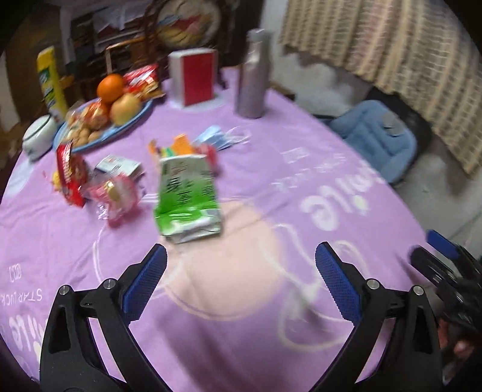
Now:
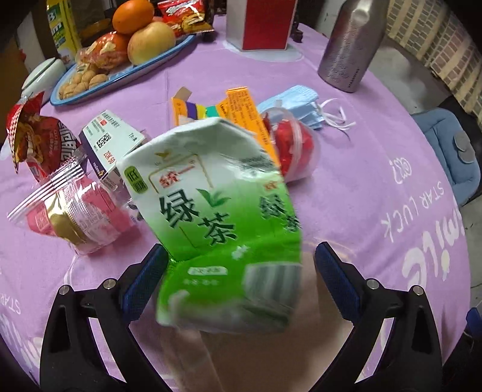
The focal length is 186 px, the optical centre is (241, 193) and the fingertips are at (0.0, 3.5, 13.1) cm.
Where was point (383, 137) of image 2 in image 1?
[282, 139]
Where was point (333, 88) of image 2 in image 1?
[243, 118]
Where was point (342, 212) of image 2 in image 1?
[244, 183]
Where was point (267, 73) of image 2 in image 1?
[201, 120]
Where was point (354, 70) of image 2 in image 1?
[254, 103]
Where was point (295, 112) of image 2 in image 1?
[208, 141]
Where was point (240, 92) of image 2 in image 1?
[181, 137]
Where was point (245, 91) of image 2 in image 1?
[184, 136]
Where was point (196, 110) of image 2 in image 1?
[162, 150]
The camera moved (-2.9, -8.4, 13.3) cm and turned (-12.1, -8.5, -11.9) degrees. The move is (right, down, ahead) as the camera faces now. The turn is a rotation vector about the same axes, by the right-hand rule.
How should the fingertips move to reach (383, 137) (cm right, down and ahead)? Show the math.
Same point in image 1: (282, 139)
Lens distortion: too large to triangulate
Estimated depth: about 18.6 cm
Right of the camera: about 19.0 cm
Down from the camera: about -7.5 cm
Offset = (right, down, depth) - fingertips = (19.0, -7.5, 18.6) - (0.0, 3.5, 13.1) = (19.0, -11.0, 5.5) cm
Would the fingertips close on that exact spot? no
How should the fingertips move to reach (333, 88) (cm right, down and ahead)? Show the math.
Same point in image 1: (243, 118)
Lens distortion: too large to triangulate
Estimated depth: about 22.0 cm
Right of the camera: about 13.7 cm
Down from the camera: about -15.7 cm
Offset = (right, down, depth) - fingertips = (13.7, -15.7, 22.0) - (0.0, 3.5, 13.1) = (13.7, -19.2, 8.9) cm
Would the fingertips close on that exact spot? no
